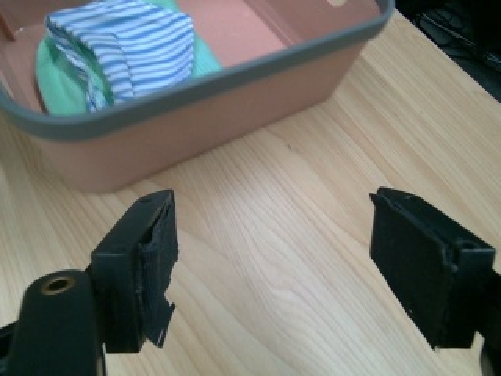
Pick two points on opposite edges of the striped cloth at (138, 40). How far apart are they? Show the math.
True size ≈ 9.7 cm
Edge pixels: (71, 62), (191, 24)
Size in pixels = √((191 - 71)² + (62 - 24)²) = 126 px
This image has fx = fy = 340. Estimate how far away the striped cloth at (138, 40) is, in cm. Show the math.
Depth = focal length · true size / size in pixels = 340 · 9.7 / 126 = 26.2 cm
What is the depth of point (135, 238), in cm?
7.1
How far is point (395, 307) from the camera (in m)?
0.234
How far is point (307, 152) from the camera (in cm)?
28.4
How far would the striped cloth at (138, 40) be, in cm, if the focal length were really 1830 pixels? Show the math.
Depth = focal length · true size / size in pixels = 1830 · 9.7 / 126 = 140.9 cm
